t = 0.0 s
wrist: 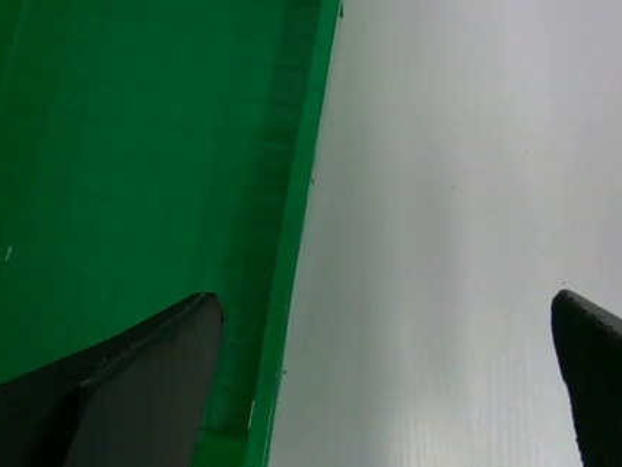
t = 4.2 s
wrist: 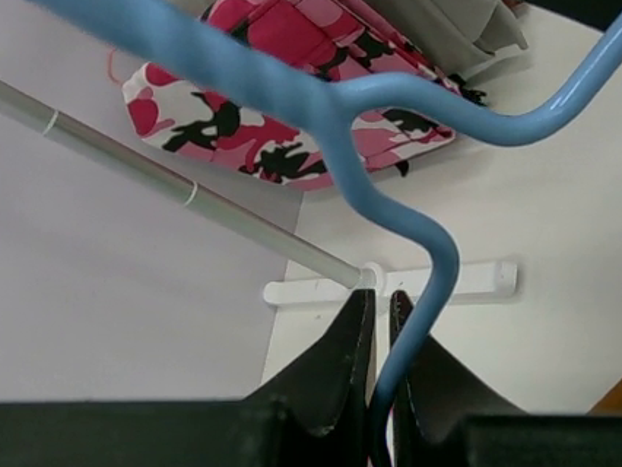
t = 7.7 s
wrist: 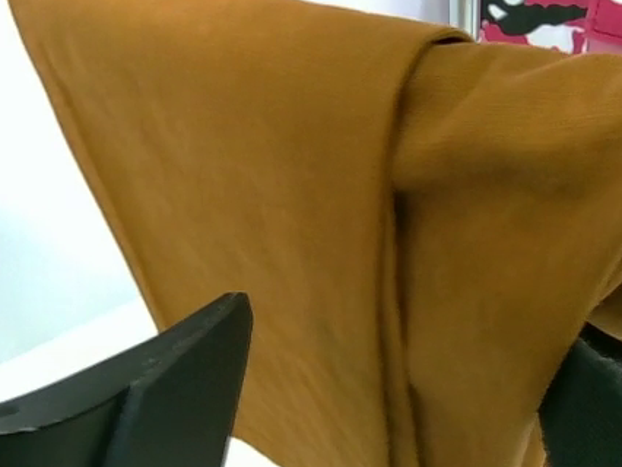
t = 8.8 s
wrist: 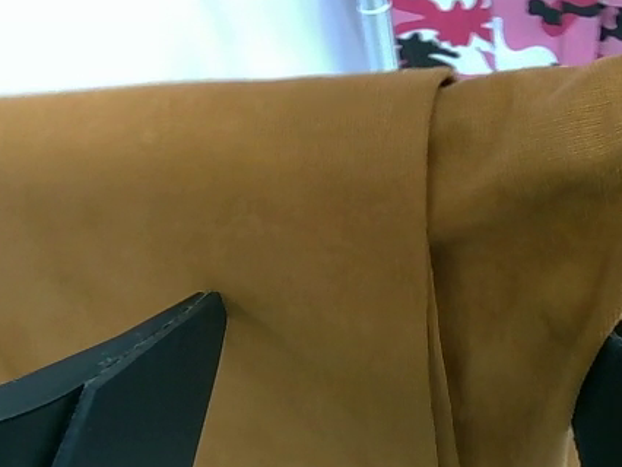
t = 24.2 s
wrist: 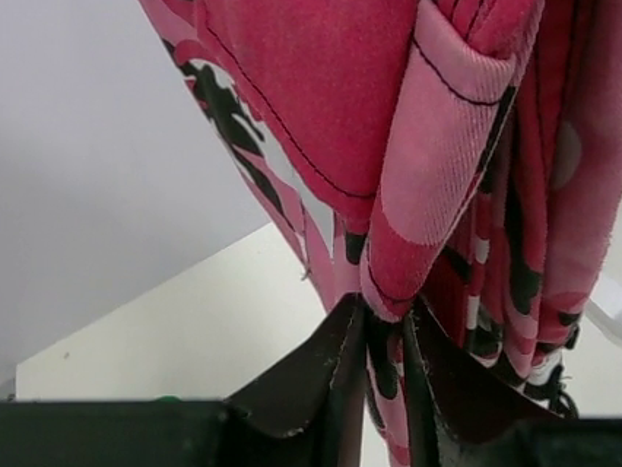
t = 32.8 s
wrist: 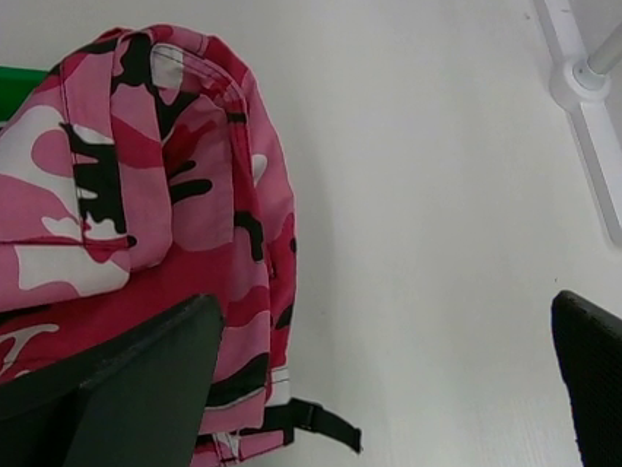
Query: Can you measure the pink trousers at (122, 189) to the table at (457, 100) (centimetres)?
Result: 33.6 cm
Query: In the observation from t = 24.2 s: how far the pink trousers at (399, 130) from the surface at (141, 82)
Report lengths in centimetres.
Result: 50.5 cm
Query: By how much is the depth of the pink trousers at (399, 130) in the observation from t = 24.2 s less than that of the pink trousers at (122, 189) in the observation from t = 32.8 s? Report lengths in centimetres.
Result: 28.7 cm
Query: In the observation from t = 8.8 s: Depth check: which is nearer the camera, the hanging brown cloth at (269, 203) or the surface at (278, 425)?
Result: The hanging brown cloth at (269, 203)
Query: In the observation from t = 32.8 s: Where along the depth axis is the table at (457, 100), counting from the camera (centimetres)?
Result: 56.0 cm
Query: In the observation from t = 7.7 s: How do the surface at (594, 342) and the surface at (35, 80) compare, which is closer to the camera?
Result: The surface at (594, 342)
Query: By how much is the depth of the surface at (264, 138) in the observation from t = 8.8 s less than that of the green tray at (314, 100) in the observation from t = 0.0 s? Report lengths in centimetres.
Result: 20.7 cm
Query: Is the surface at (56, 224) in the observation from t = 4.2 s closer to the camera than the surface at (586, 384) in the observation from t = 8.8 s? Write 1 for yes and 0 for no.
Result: 0
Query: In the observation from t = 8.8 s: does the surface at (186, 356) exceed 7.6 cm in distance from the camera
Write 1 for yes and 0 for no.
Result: 1
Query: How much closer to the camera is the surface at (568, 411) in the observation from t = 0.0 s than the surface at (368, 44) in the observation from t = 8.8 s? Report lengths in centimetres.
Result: 9.3 cm
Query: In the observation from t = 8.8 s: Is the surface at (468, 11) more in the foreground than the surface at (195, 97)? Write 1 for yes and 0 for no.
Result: 0
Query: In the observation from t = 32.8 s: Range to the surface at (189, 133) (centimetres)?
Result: 44.3 cm
